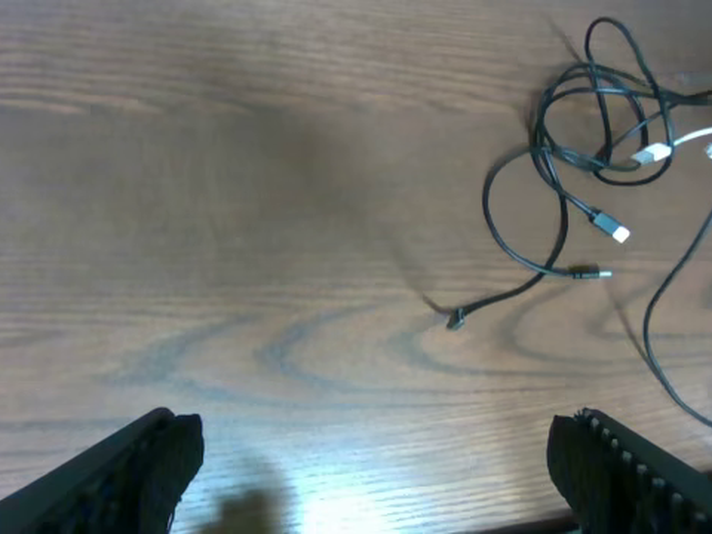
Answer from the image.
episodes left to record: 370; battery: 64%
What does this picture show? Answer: A wooden surface with a tangle of mostly black cables at the upper right and two dark ridged gripper fingers at the bottom corners.
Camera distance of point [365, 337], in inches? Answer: 16.2in
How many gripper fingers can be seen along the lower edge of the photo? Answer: Two
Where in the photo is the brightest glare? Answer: At the bottom, near the middle
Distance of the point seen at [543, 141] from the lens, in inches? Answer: 18.9in
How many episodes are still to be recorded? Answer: 370 episodes
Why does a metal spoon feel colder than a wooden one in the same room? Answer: Metal conducts heat away from your hand faster than wood does.
